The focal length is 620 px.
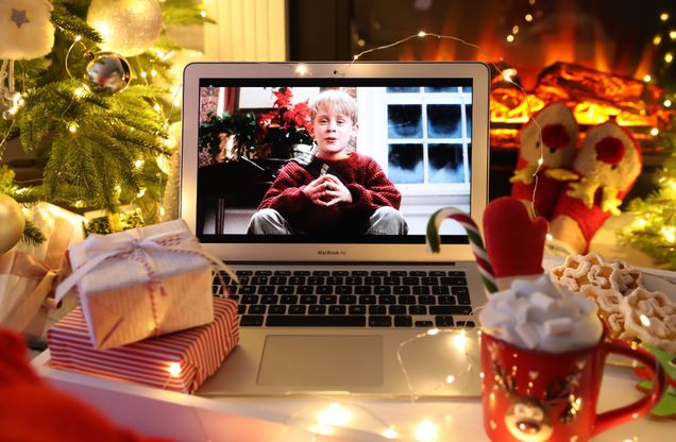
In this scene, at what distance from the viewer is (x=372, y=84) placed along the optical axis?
0.87m

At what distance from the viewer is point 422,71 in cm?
86

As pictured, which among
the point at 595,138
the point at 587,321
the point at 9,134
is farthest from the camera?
the point at 595,138

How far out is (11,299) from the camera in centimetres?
77

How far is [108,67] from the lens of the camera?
97 cm

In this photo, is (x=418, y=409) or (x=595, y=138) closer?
(x=418, y=409)

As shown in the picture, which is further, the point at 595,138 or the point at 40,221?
the point at 595,138

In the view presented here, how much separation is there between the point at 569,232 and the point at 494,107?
49cm

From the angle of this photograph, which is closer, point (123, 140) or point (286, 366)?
point (286, 366)

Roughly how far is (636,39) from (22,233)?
1.75m

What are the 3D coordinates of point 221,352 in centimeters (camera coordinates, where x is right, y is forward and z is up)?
(-11, 61, -13)

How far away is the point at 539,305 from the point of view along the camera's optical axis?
428 mm

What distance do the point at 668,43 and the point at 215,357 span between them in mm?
1788

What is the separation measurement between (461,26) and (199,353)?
1.56 metres

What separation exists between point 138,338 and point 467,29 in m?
1.59

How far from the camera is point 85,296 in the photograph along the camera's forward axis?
20.6 inches

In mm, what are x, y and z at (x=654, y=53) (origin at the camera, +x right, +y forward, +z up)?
(941, 1858, 498)

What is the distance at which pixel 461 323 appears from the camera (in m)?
0.70

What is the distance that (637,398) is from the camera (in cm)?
55

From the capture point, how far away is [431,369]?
604mm

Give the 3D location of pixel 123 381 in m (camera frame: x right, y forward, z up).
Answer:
(-0.18, 0.52, -0.13)

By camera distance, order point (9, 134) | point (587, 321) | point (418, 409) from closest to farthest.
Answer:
1. point (587, 321)
2. point (418, 409)
3. point (9, 134)

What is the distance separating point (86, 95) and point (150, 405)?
693 millimetres
